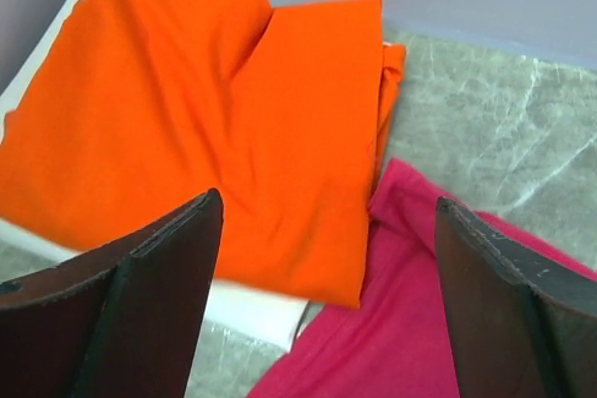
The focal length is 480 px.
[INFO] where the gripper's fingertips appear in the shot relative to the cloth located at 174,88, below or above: below
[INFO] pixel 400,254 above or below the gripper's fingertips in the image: below
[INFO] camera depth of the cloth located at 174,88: 316 mm
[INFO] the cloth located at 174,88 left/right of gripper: left
